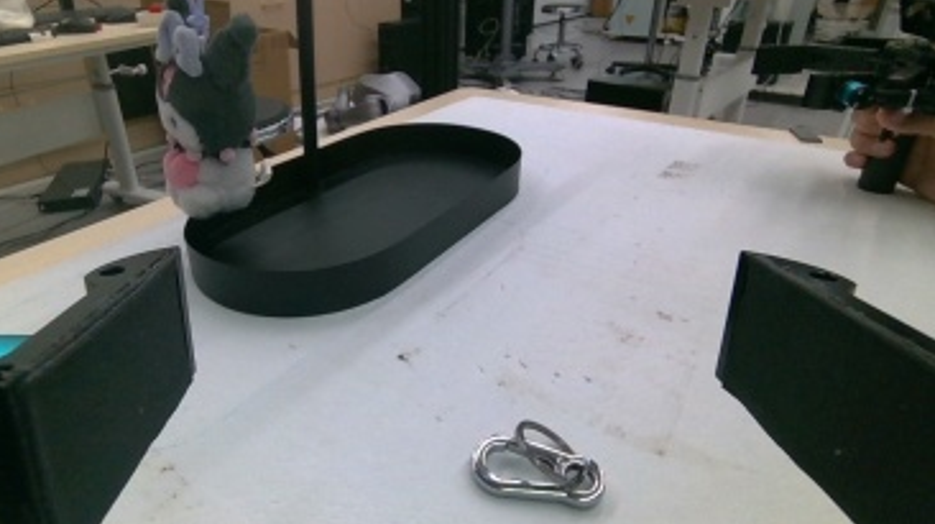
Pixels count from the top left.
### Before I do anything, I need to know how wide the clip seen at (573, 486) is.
4.6 cm.

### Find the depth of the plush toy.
30.1 cm.

